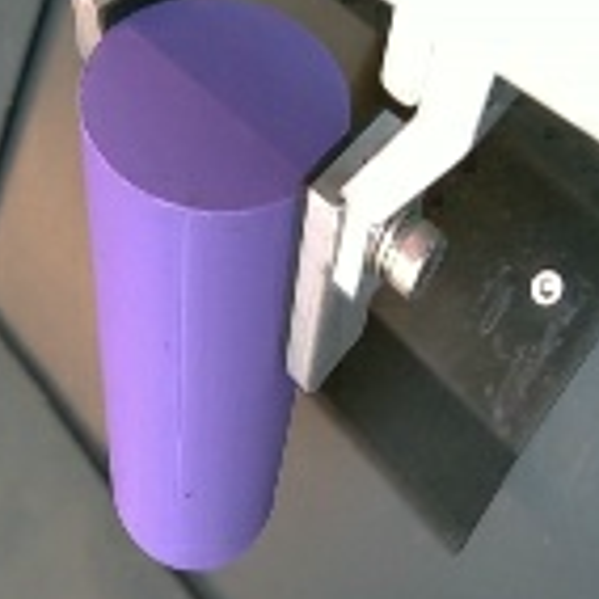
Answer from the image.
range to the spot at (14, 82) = 0.36 m
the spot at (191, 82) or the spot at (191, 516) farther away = The spot at (191, 516)
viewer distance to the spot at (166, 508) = 0.15 m
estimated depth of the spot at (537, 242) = 0.26 m
